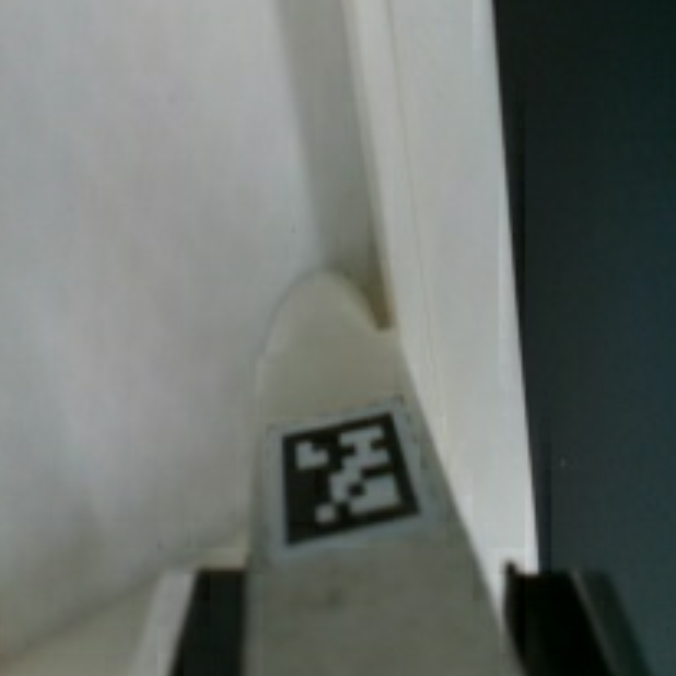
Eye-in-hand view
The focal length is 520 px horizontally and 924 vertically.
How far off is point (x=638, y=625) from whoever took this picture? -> 7.1 inches.
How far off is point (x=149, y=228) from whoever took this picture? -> 5.1 inches.
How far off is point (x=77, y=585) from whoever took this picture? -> 5.8 inches.
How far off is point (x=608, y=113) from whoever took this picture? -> 5.6 inches.
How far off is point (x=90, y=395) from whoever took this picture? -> 5.4 inches.
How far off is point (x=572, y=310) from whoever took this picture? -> 6.0 inches.
